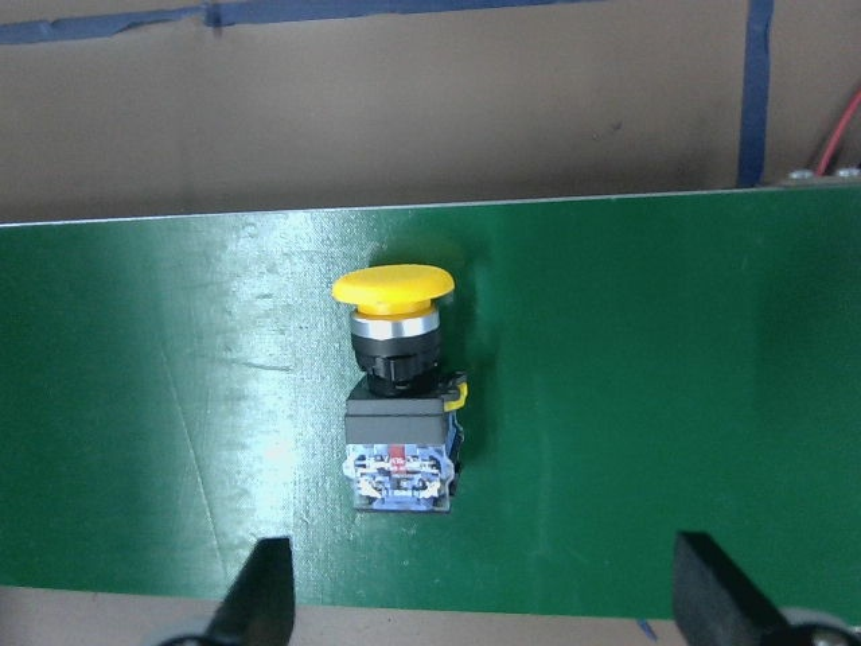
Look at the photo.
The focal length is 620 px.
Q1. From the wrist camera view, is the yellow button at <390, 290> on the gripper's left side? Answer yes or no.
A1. yes

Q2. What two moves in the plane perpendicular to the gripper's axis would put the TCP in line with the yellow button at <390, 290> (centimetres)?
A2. 2.5 to the left, 6.5 up

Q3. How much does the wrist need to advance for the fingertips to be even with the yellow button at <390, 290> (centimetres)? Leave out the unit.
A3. 3.8

